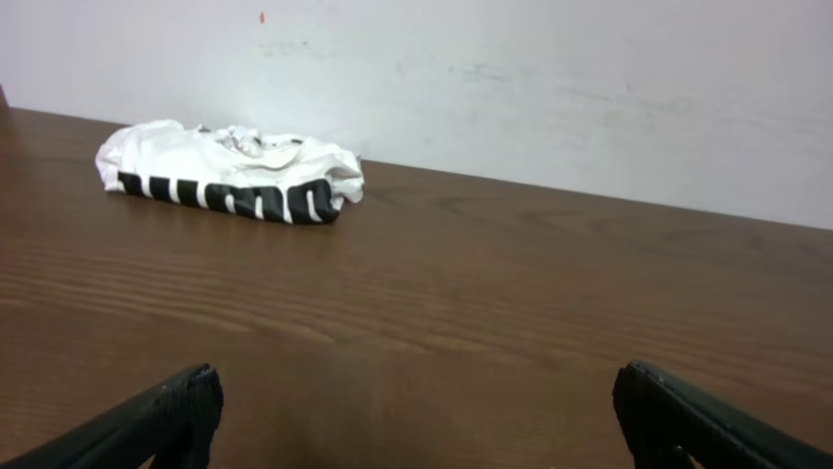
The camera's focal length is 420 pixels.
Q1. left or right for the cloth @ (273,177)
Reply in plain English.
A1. It's left for the cloth.

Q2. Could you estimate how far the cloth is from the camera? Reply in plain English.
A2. Roughly 17.7 in.

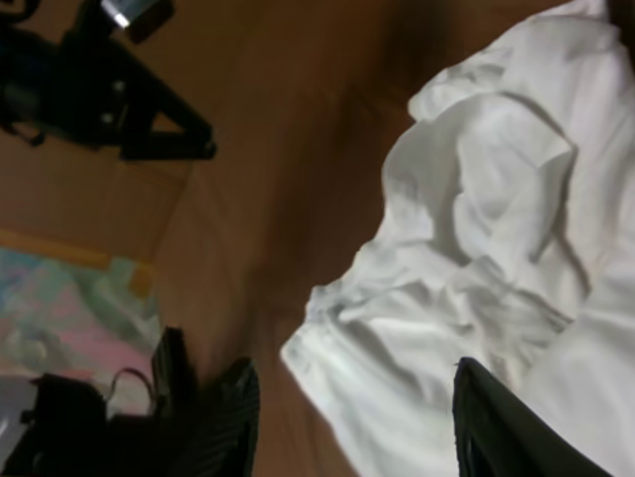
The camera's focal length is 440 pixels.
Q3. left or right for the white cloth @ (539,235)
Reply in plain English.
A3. It's right for the white cloth @ (539,235).

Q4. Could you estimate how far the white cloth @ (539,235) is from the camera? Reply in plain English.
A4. Roughly 7.7 in.

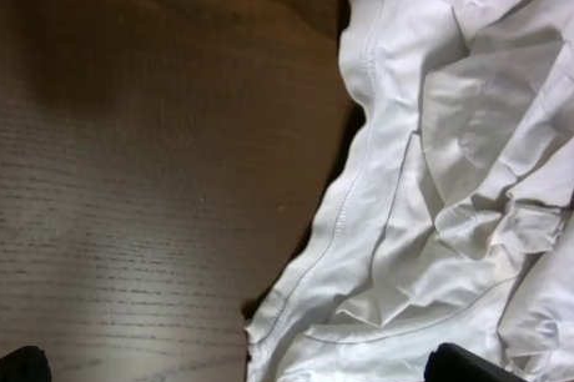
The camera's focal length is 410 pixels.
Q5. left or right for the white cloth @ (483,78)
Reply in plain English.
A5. It's right for the white cloth @ (483,78).

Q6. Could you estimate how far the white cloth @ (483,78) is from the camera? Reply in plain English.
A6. Roughly 7.4 in.

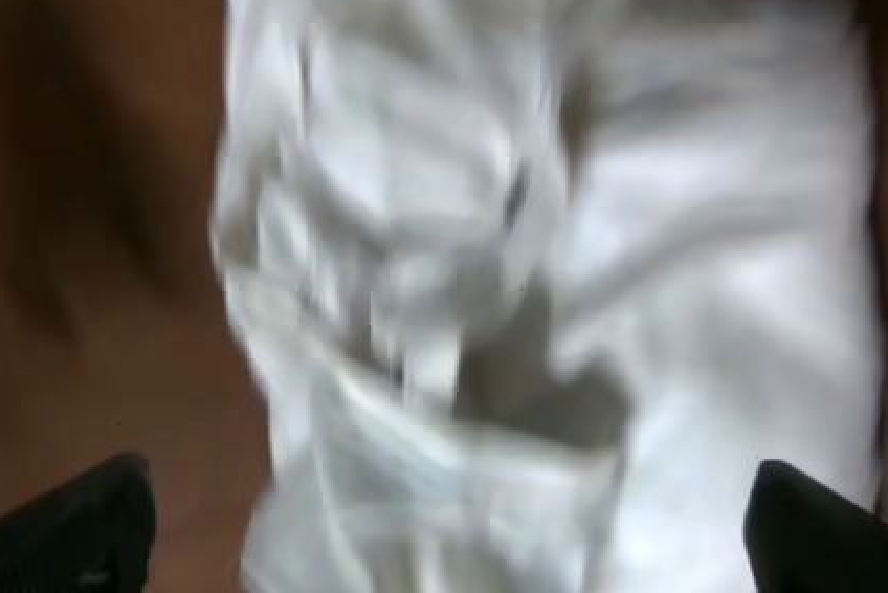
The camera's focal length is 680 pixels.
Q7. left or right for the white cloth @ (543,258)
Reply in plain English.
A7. It's right for the white cloth.

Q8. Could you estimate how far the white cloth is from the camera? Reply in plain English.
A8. Roughly 7.9 in.

